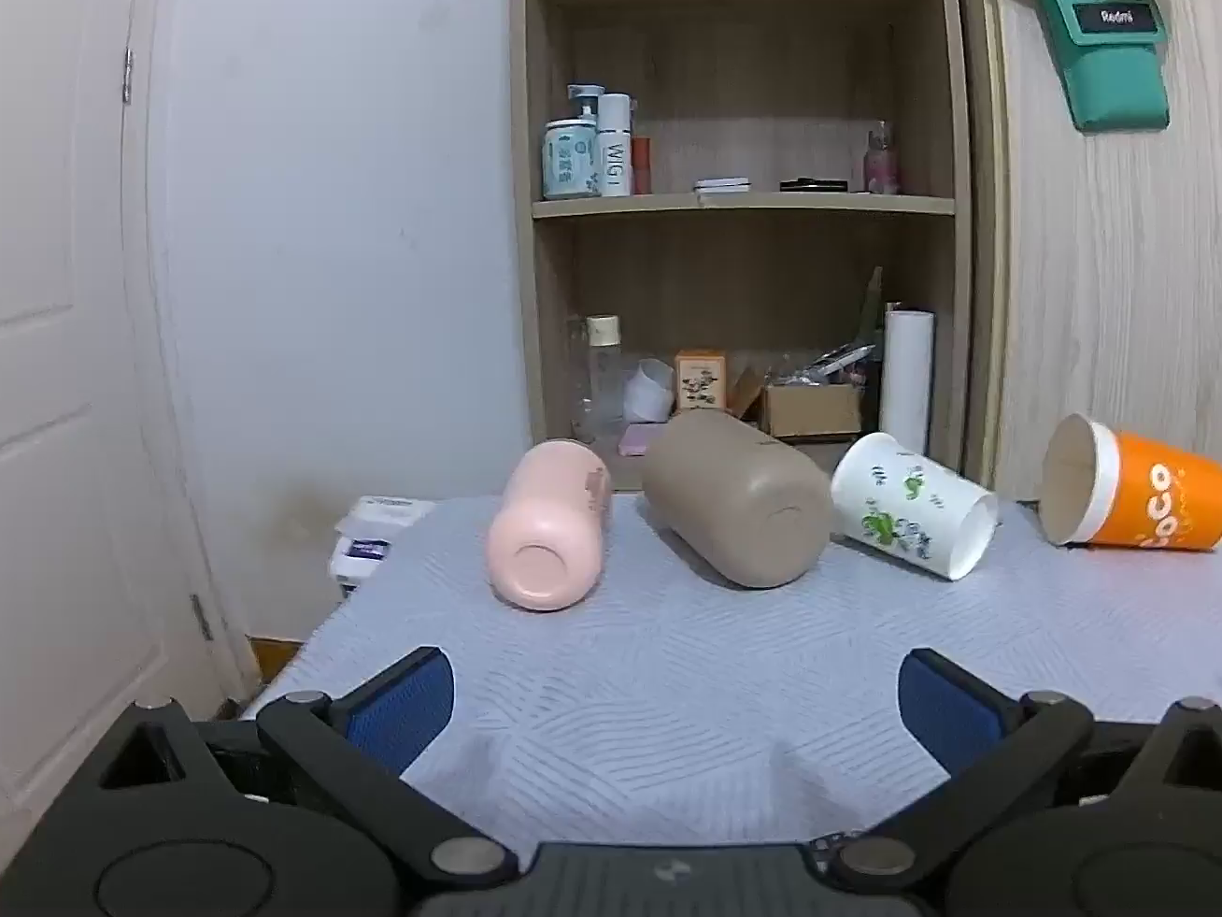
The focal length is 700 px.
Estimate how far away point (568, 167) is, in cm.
69.9
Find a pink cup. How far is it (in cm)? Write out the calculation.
Position in the image: (547, 527)
Endpoints: (495, 518), (602, 531)
Apparent size = √((602 − 495)² + (531 − 518)²) = 108 px
Actual size ≈ 5.4 cm
Depth = focal length × actual size / apparent size = 700 × 5.4 / 108 = 35.0 cm
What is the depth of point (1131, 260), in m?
0.605
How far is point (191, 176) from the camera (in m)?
1.004
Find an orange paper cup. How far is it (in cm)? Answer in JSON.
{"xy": [1114, 490], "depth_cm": 35.0}
